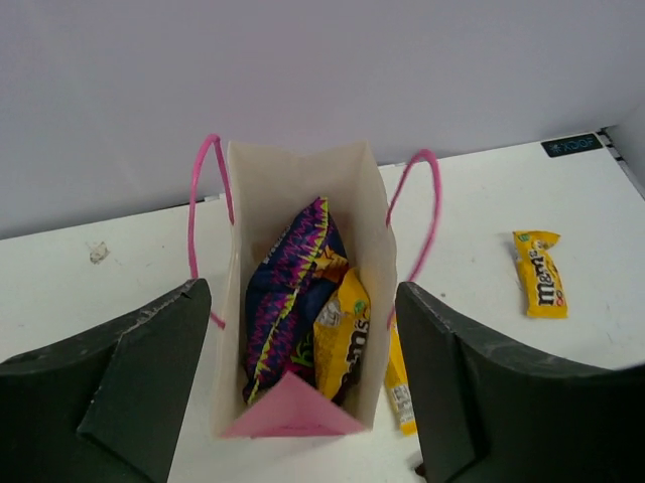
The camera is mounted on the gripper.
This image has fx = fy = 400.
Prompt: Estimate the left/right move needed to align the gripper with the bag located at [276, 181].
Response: 2.8 centimetres to the left.

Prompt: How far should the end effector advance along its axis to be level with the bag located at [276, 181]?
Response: Roughly 17.1 centimetres.

